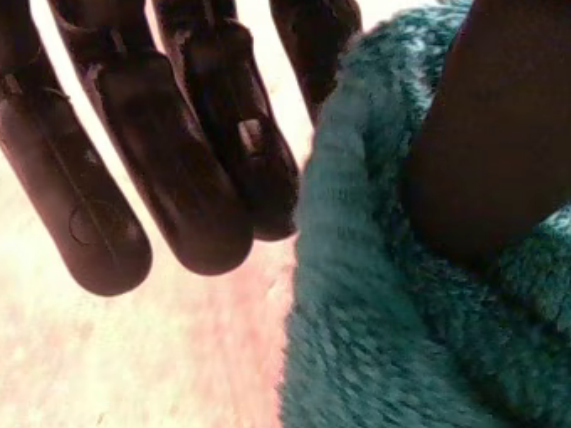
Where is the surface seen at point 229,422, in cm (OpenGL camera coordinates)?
(-5.5, -20.6, -63.6)

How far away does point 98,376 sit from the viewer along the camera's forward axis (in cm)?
61.7

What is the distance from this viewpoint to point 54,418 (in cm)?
59.6

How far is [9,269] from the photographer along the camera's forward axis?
2.051ft

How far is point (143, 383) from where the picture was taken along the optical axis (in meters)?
0.625

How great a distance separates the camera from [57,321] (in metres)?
0.622

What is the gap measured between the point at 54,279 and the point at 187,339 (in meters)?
0.141

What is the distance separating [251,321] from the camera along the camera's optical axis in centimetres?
67.1

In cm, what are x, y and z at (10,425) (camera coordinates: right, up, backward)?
(-25.1, -19.3, -58.5)

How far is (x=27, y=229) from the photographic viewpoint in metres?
0.640

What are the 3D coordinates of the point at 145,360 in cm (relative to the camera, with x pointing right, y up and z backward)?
(-13.6, -14.3, -63.2)

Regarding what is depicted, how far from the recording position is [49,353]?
2.009 ft

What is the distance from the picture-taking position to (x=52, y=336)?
61.7 centimetres
